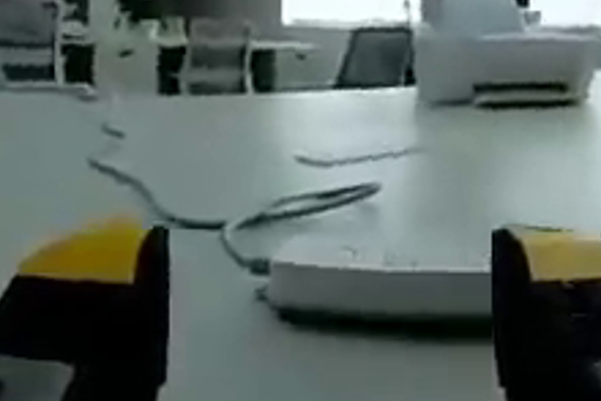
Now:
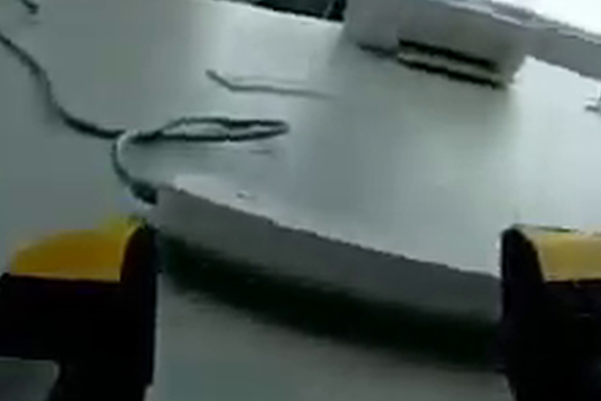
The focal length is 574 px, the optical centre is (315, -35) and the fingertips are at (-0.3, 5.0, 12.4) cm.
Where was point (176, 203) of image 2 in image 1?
[286, 274]
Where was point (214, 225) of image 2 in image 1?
[323, 284]
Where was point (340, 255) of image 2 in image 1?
[437, 284]
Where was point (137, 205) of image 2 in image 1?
[251, 278]
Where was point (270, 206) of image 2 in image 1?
[373, 257]
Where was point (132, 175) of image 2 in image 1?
[244, 256]
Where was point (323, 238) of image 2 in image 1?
[421, 272]
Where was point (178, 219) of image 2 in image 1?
[290, 288]
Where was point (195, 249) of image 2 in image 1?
[306, 311]
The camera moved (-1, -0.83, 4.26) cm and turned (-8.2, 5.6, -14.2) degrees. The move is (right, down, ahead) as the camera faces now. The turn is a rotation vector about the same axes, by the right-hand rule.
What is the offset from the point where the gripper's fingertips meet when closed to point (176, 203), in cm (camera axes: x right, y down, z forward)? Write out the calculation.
Same point in image 1: (286, 274)
Lens distortion: too large to triangulate
Estimated depth ≈ 25.1 cm
Right of the camera ≈ -6.6 cm
Down from the camera ≈ 11.3 cm
From the fingertips = (right, down, depth) - fingertips = (-6.6, 11.3, 25.1) - (-0.3, 5.0, 12.4) = (-6.3, 6.3, 12.7) cm
Between the fingers? no
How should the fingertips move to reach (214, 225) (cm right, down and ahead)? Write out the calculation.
Same point in image 1: (323, 284)
Lens distortion: too large to triangulate
Estimated depth ≈ 24.8 cm
Right of the camera ≈ -4.8 cm
Down from the camera ≈ 12.3 cm
From the fingertips = (right, down, depth) - fingertips = (-4.8, 12.3, 24.8) - (-0.3, 5.0, 12.4) = (-4.5, 7.3, 12.4) cm
Between the fingers? no
